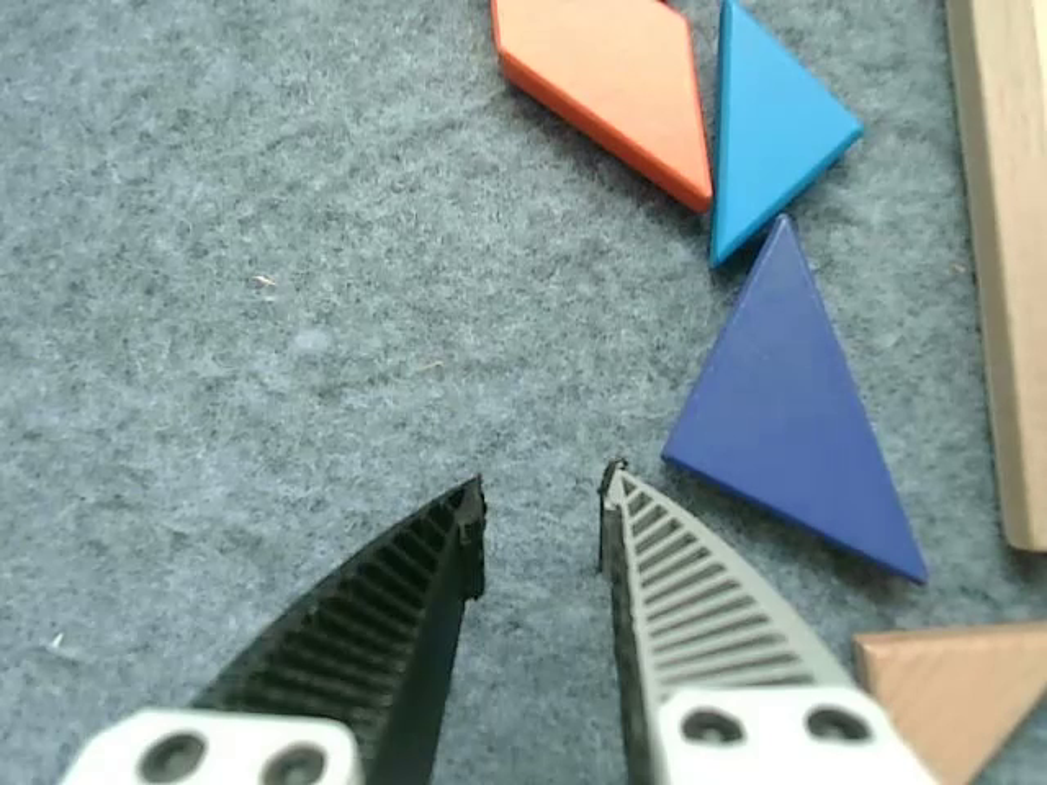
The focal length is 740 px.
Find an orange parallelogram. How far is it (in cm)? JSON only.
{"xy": [609, 64], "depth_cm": 13.3}
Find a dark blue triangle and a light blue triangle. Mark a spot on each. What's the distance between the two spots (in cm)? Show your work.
Dark blue triangle: at (772, 426), depth ≈ 12.4 cm
Light blue triangle: at (782, 131), depth ≈ 12.9 cm
Difference in the image plane ≈ 5.1 cm
Depth difference = 12.9 - 12.4 = 0.5 cm
Total distance = √(difference in the image plane² + depth difference²) = √(5.1² + 0.5²) = 5.1 cm
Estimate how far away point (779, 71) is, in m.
0.13
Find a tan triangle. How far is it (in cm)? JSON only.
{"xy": [957, 690], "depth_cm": 11.7}
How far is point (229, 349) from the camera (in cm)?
14.9
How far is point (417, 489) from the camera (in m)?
0.14
